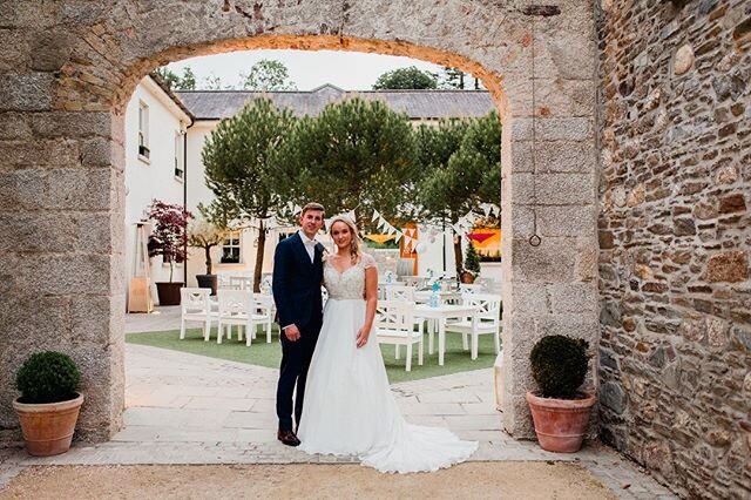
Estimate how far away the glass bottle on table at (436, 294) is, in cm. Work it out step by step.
Edge pixels: (436, 280), (434, 307)
Physical size ≈ 36.1 cm
Size in pixels = √((436 - 434)² + (307 - 280)²) = 27 px
Focal length ≈ 660 px
Depth = focal length · physical size / size in pixels = 660 · 36.1 / 27 = 882.4 cm
